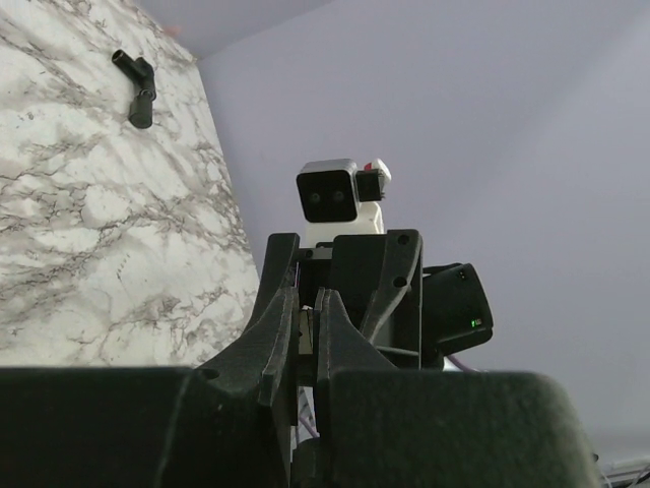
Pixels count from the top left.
> Compared to the spot at pixel (x=196, y=295), how much farther from the lens is the spot at pixel (x=253, y=246)?
(1) 42.7 centimetres
(2) 27.5 centimetres
2
> Taking 170 centimetres as the threshold, is the spot at pixel (x=256, y=139) beyond it from the camera?
(1) No
(2) Yes
1
> Estimate how far the spot at pixel (x=570, y=223) lies from the spot at pixel (x=256, y=139) in the physical scene.
(1) 32.6 centimetres
(2) 64.1 centimetres
2
> Work out how far the spot at pixel (x=207, y=384) is from the camera's viewpoint.
(1) 8.3 centimetres
(2) 2.0 centimetres
(3) 4.1 centimetres
(4) 1.0 centimetres
3
> The spot at pixel (x=570, y=223) — depth?
(1) 73.0 centimetres
(2) 123.2 centimetres
1
